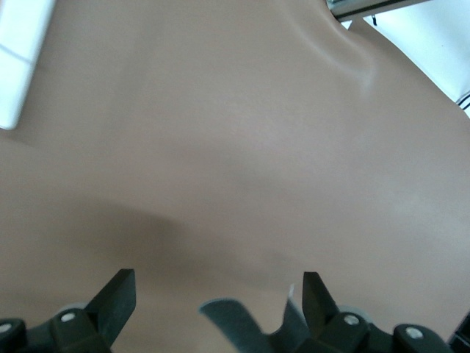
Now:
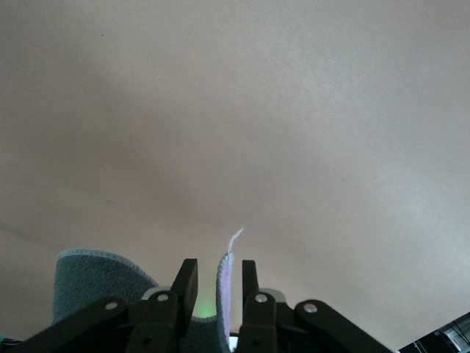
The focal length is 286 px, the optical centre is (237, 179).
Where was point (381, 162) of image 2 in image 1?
[357, 208]
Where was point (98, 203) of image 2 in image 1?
[177, 303]
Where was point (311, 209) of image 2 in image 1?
[322, 256]
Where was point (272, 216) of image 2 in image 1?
[297, 270]
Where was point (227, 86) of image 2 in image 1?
[244, 200]
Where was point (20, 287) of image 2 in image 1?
out of view
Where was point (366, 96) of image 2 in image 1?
[330, 174]
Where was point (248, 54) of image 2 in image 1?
[252, 178]
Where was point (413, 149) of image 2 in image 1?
[374, 192]
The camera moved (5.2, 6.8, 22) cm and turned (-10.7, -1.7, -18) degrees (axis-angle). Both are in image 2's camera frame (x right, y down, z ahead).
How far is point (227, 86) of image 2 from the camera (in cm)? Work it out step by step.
Same point in image 1: (244, 200)
Lens distortion: small
Without the rotation = (244, 200) rotated by (10.7, 1.7, 18) degrees = (254, 150)
Disparity in y = 150 - 86 = 64 px
Pixels from centre = 150 - 179 = -29 px
Depth = (focal length * move down - pixels from centre * move ahead) / disparity = (286 * 6.8 - (-29) * 22) / 64 = (1944.8 - (-638)) / 64 = 2582.8 / 64 = 40.4 cm
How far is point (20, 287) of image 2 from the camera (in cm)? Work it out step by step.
Same point in image 1: out of view, so can't triangulate
Depth by eye: about 54.1 cm
